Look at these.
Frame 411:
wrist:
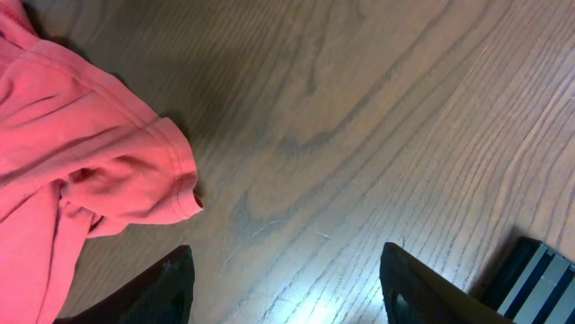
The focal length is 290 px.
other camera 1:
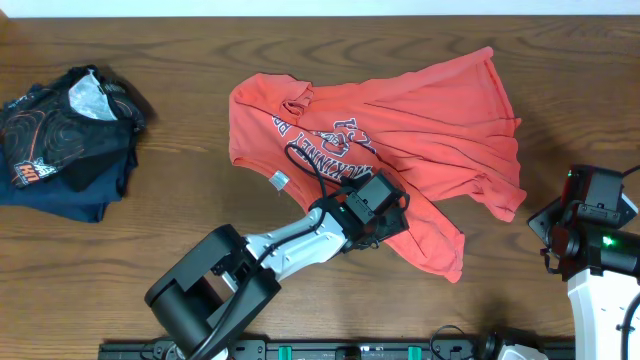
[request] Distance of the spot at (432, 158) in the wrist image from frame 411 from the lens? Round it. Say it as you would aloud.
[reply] twenty-four centimetres
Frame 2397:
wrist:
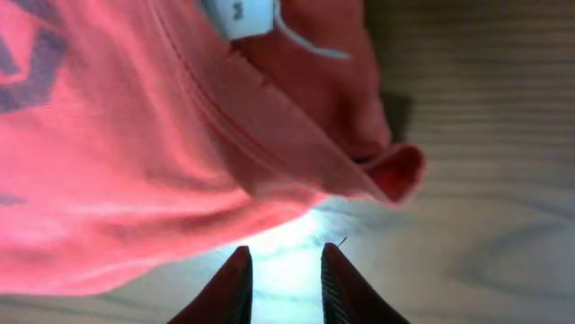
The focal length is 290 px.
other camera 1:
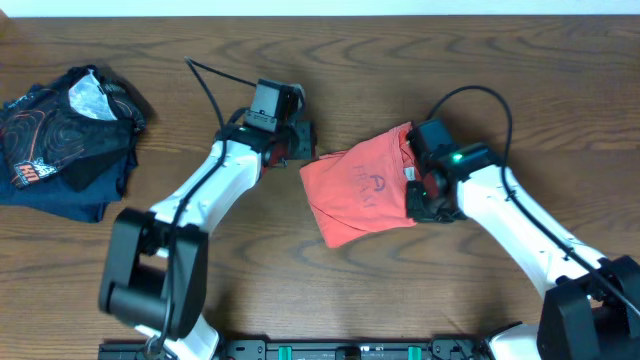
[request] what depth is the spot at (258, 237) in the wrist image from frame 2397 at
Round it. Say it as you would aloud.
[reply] sixteen centimetres
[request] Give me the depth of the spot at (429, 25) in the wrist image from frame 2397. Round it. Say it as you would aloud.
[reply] twelve centimetres
